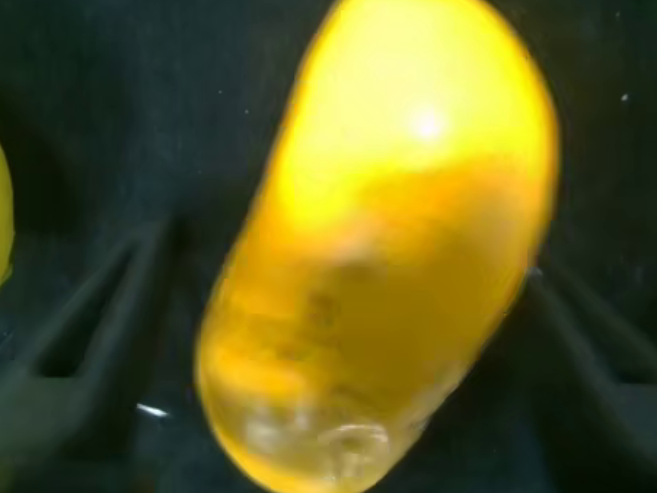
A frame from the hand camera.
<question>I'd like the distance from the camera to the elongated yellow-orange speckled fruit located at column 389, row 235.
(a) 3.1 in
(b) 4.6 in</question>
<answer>(a) 3.1 in</answer>
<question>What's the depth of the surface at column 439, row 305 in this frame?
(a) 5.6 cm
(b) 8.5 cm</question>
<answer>(b) 8.5 cm</answer>
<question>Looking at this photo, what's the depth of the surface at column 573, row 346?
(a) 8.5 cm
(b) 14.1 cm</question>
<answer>(a) 8.5 cm</answer>
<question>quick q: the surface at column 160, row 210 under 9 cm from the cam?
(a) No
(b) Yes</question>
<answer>(a) No</answer>
